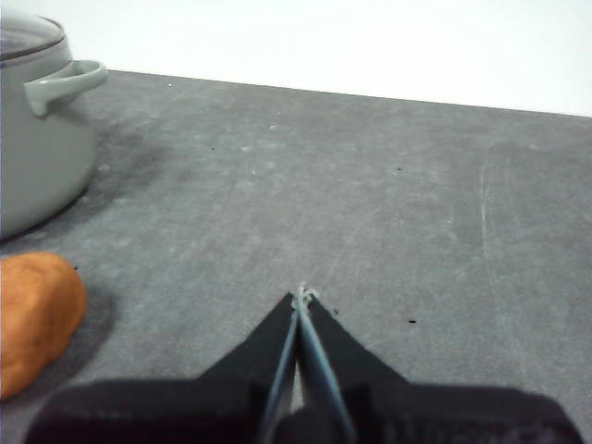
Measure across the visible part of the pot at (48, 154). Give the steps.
Physical span ≈ 17.3 cm
Edges: (53, 21), (53, 213)
Apparent span = 213 - 21 = 192 px
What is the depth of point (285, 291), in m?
0.307
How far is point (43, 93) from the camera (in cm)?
29.6
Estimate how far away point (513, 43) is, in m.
0.658
